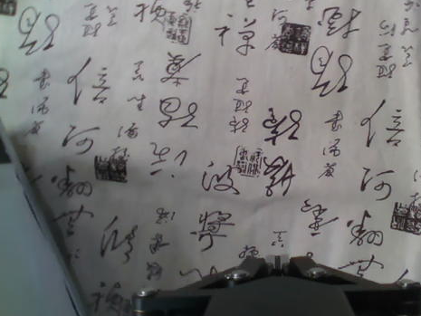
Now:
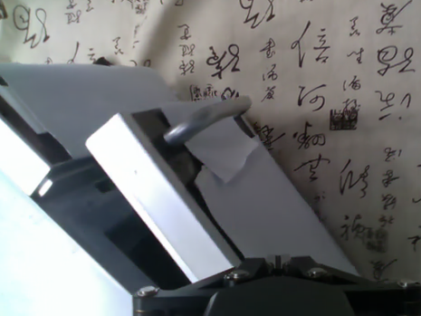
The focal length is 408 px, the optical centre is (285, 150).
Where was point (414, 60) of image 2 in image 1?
[197, 116]
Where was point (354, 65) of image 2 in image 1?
[134, 112]
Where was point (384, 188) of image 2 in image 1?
[150, 255]
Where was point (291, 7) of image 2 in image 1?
[73, 40]
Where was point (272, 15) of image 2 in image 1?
[51, 45]
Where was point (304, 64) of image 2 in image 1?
[79, 102]
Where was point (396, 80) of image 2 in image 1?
[176, 134]
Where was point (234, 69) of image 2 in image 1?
[0, 95]
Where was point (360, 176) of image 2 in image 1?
[126, 237]
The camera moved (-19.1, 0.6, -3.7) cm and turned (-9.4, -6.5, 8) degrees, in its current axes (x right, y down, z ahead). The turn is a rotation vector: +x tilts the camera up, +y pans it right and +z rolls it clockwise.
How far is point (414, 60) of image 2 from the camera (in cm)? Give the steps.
Match in image 1: (197, 116)
Lens distortion: small
With the camera's turn undone = (197, 116) rotated by (9.4, 6.5, -8) degrees = (234, 58)
Parallax in x = 234 - 414 = -180 px
Pixels from centre = 234 - 285 = -51 px
Depth = (focal length * move right - pixels from centre * move ahead) / parallax = (408 * (-19.1) - (-51) * (-3.7)) / (-180) = (-7792.8 - 188.7) / (-180) = -7981.5 / (-180) = 44.3 cm
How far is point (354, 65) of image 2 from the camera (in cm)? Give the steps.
Match in image 1: (134, 112)
Lens distortion: small
With the camera's turn undone = (134, 112) rotated by (9.4, 6.5, -8) degrees = (173, 64)
Parallax in x = 173 - 354 = -181 px
Pixels from centre = 173 - 285 = -112 px
Depth = (focal length * move right - pixels from centre * move ahead) / parallax = (408 * (-19.1) - (-112) * (-3.7)) / (-181) = (-7792.8 - 414.4) / (-181) = -8207.2 / (-181) = 45.3 cm
